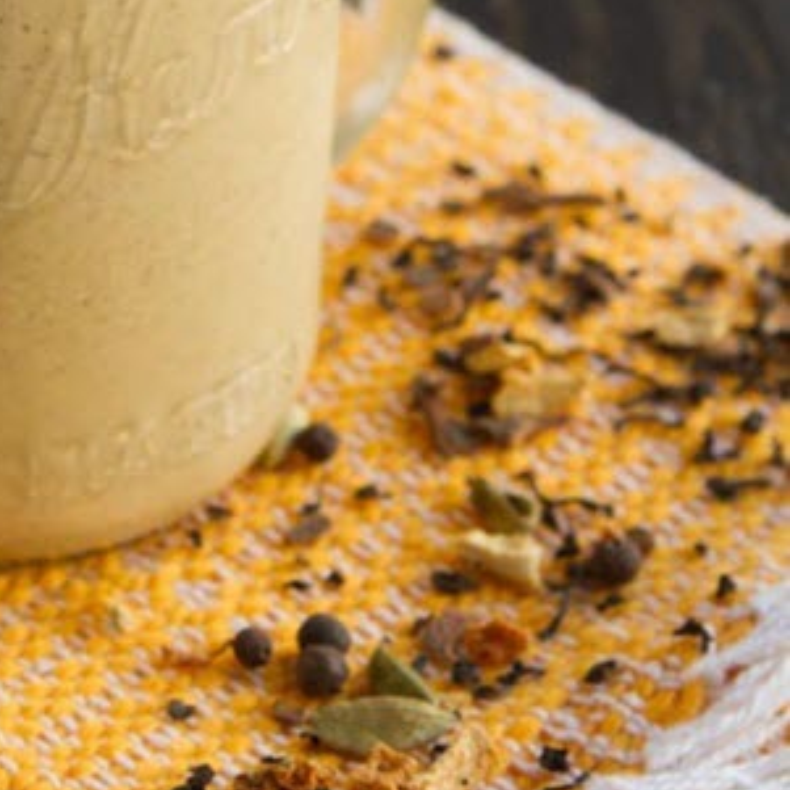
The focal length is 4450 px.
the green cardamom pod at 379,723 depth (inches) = 20.7
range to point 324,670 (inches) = 20.9
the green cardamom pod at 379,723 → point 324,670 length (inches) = 0.4
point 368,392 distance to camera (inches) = 22.9
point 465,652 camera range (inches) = 21.3
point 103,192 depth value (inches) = 20.4
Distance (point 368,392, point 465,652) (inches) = 2.0
